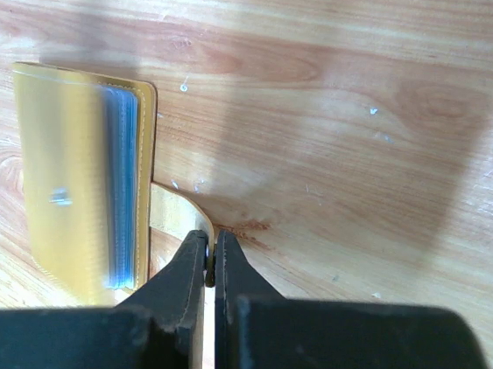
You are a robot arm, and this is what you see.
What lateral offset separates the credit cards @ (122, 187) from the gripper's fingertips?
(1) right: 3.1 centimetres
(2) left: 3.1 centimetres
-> 2
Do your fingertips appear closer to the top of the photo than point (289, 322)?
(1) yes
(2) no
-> 1
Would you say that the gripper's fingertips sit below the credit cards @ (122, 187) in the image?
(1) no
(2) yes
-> 2
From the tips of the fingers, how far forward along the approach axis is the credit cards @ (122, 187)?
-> 2.4 centimetres
